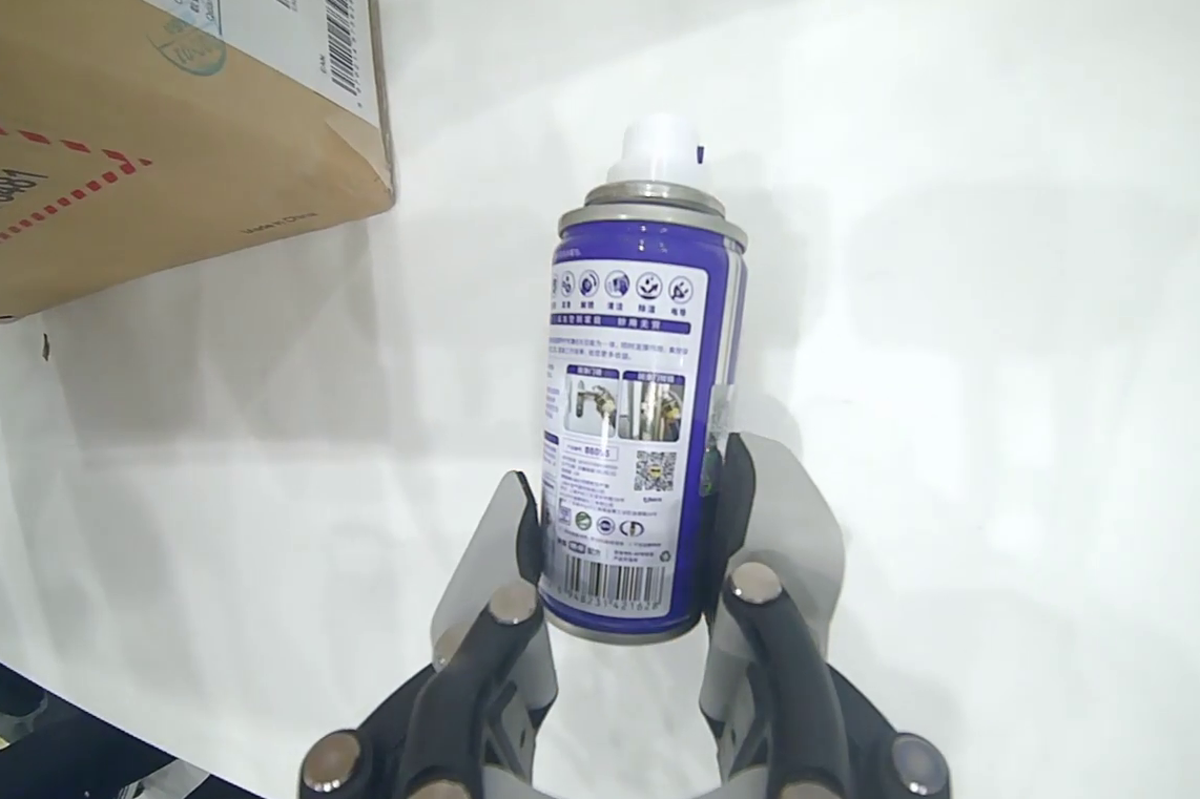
Q1. Estimate the actual length of the spray can. Report lengths in centimetres.
A1. Best guess, 10.8 cm.

Q2. Report the depth value at the white nozzle. Report lengths in centimetres.
A2. It's 9.7 cm away.

Q3. Next, the distance between the spray can @ [646, 265] and the white nozzle @ [660, 149]. Report lengths in centimetres.
A3. 2.7 cm or so.

Q4. Does the spray can fit in 7 cm of space side to side? Answer yes or no.
A4. yes

Q5. Find the depth of the spray can. Report lengths in centimetres.
A5. Close to 9.1 cm.

